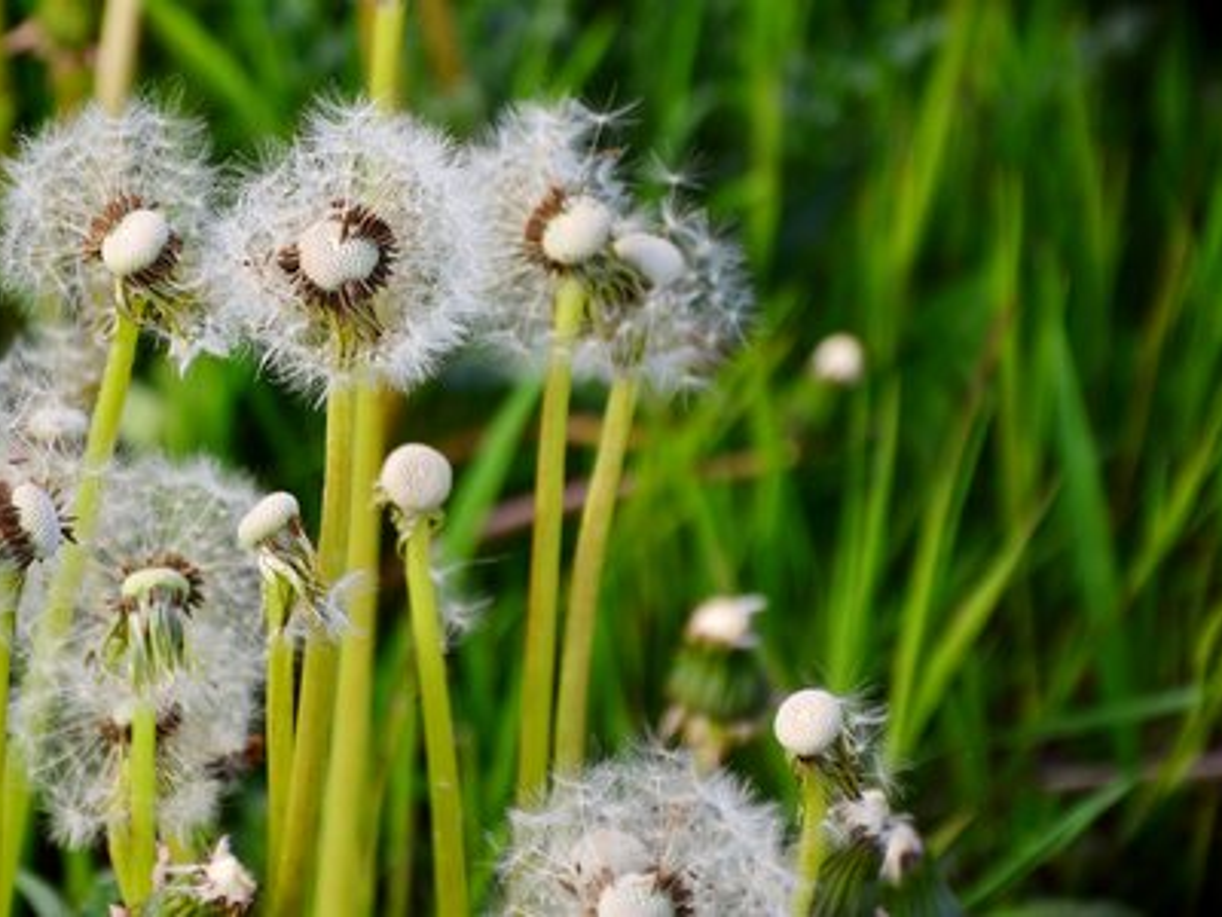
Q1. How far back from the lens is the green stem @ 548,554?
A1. 61cm.

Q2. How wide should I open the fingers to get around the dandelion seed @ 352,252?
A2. 4cm.

